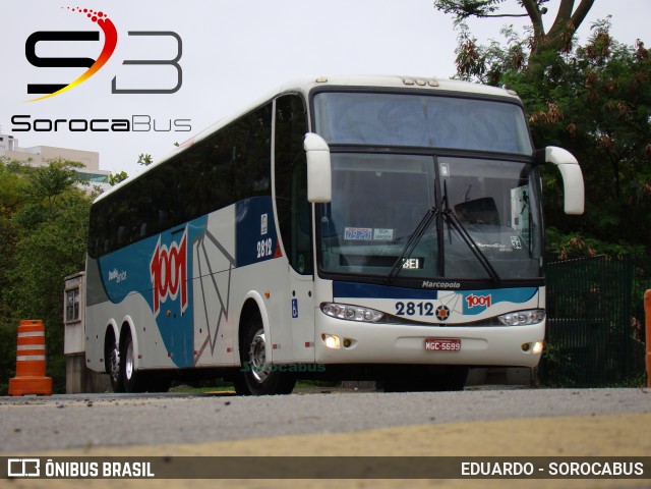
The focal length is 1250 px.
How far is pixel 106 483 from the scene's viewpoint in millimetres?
5648

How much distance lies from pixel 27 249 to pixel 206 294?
39400mm

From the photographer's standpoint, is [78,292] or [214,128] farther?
[78,292]

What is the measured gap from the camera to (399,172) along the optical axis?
13688 mm

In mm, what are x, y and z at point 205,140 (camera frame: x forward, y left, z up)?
(17703, 1695, 1478)

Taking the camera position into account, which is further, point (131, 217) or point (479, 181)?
point (131, 217)

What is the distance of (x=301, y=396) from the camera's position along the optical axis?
1143 centimetres

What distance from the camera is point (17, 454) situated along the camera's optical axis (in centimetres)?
645

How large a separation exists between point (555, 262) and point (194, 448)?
13.5 metres

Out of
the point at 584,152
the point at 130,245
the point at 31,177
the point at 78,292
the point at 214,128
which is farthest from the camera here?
the point at 31,177

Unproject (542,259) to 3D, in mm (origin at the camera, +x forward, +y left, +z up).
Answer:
(14234, -2476, -168)

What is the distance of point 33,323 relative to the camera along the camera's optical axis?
21484mm

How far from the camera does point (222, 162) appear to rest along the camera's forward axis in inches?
655

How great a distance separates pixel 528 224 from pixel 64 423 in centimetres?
740

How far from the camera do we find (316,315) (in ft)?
43.3

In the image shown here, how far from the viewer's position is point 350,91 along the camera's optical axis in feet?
46.2

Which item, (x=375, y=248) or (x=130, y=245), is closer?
(x=375, y=248)

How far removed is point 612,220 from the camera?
2605cm

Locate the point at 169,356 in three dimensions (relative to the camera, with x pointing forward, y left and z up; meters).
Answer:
(19.14, 2.39, -1.71)

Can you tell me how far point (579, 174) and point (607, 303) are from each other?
474 cm

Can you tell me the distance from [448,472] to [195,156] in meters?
12.7

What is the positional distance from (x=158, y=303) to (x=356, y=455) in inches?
549

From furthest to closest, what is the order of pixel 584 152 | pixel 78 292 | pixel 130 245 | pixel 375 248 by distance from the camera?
pixel 78 292 > pixel 584 152 > pixel 130 245 > pixel 375 248
